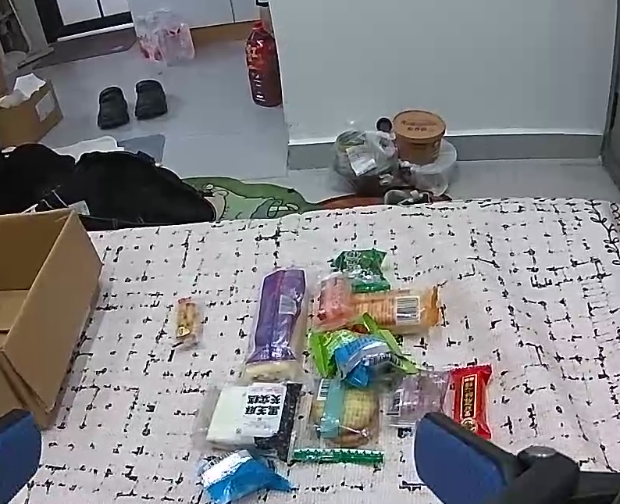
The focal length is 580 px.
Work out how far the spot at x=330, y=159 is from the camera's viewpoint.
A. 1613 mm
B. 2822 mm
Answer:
A. 1613 mm
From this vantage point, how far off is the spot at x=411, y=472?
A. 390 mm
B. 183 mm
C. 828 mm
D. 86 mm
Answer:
A. 390 mm
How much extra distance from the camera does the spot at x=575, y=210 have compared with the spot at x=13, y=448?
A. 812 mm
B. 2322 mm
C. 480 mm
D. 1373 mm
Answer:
C. 480 mm
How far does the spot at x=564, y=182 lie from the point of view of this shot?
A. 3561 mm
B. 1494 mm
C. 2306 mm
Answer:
B. 1494 mm
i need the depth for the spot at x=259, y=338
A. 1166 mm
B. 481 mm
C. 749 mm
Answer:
B. 481 mm
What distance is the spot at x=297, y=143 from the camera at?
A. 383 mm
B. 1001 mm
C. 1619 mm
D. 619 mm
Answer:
C. 1619 mm
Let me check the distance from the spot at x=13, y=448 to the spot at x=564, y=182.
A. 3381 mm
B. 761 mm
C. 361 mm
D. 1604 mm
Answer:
D. 1604 mm
